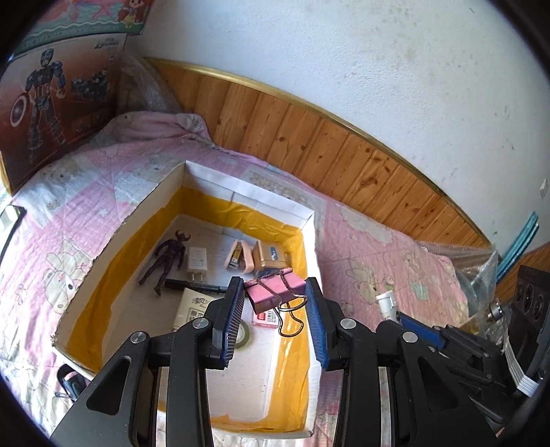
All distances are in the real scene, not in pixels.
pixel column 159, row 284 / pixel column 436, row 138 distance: 0.775 m.
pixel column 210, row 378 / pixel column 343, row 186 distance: 0.611 m.
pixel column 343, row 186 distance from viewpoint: 0.634 m.
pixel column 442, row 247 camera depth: 0.685 m.
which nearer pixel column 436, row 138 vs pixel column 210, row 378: Pixel column 210, row 378.
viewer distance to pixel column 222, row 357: 0.067 m.
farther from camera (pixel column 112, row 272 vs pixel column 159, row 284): Pixel column 159, row 284.
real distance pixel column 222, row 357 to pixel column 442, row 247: 0.965 m.
